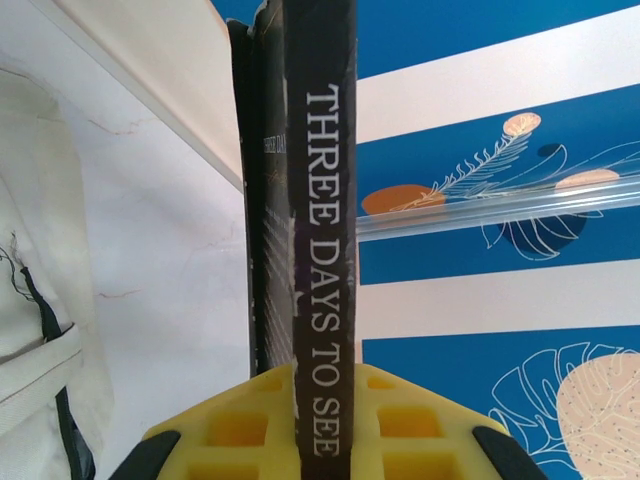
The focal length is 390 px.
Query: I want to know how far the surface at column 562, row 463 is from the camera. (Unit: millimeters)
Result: about 596 mm
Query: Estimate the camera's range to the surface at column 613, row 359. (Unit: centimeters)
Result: about 61.9 cm
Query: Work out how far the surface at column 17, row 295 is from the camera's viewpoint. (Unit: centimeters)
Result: about 27.2 cm
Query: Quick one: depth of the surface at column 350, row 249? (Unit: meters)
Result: about 0.056 m
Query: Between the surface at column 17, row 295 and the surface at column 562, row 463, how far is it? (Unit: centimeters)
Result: about 73.2 cm
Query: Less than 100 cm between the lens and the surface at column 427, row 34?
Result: yes
